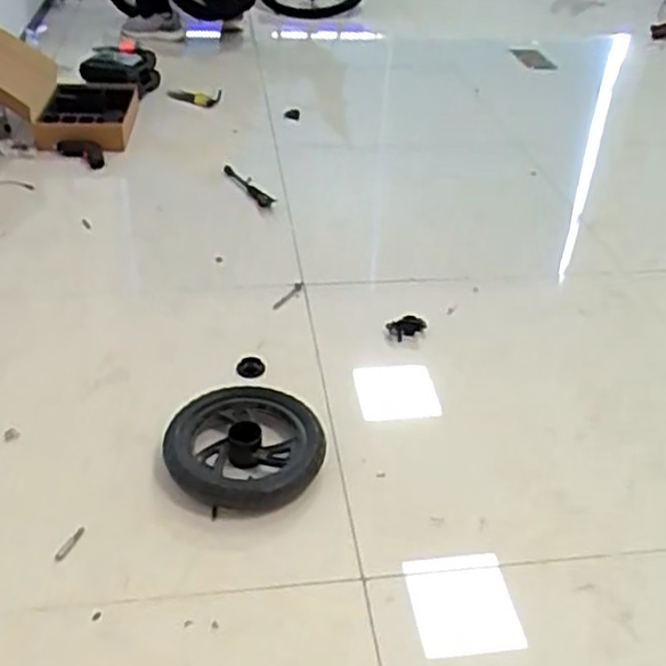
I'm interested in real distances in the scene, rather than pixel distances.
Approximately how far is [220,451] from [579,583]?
0.610 meters

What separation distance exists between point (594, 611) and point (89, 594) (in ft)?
2.422

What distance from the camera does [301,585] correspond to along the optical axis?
1.134 meters

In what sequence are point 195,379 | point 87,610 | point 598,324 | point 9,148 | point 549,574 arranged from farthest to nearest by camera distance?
1. point 9,148
2. point 598,324
3. point 195,379
4. point 549,574
5. point 87,610

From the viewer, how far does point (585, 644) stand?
1.106 meters

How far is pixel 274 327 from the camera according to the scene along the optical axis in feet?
5.555

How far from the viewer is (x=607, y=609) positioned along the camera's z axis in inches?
45.13

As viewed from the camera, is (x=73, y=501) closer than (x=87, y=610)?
No

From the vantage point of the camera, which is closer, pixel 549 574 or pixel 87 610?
pixel 87 610

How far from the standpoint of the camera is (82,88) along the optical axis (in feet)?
7.406

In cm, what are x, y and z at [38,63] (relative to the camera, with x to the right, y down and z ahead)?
(-86.3, -78.9, 224.0)

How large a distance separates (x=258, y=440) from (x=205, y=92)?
5.027ft

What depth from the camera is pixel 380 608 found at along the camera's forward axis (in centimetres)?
111.4

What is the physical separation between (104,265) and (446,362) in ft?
2.873

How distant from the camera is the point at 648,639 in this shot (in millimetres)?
1113

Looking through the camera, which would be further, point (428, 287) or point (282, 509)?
point (428, 287)

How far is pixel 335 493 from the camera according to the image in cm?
127.3

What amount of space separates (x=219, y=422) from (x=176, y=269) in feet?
2.221

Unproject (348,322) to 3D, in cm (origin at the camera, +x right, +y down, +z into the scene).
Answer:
(4.0, -2.8, 197.3)

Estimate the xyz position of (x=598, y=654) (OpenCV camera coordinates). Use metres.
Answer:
(0.378, 0.458, 1.098)

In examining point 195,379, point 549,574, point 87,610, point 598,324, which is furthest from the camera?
point 598,324

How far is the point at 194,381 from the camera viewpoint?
58.78 inches

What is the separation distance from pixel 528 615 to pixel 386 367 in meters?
0.959
